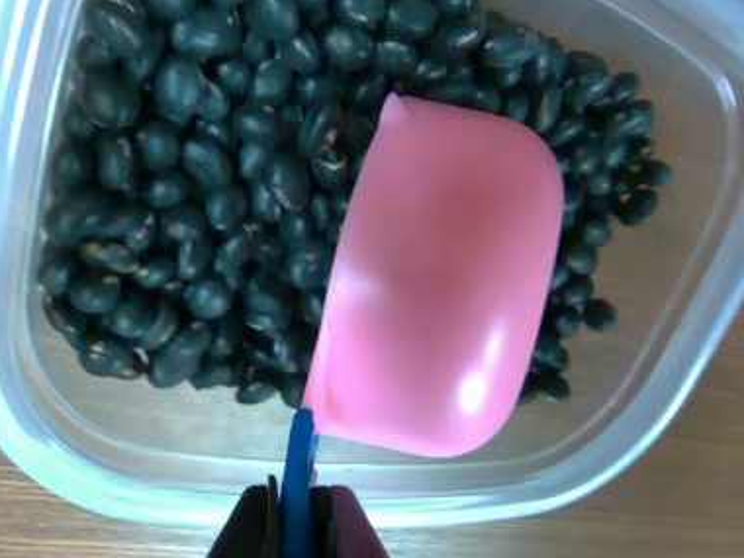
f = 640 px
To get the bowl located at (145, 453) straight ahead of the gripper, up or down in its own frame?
down
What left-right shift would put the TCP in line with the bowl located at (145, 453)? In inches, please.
left by 1.9 in
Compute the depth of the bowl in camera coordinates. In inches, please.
about 7.6 in
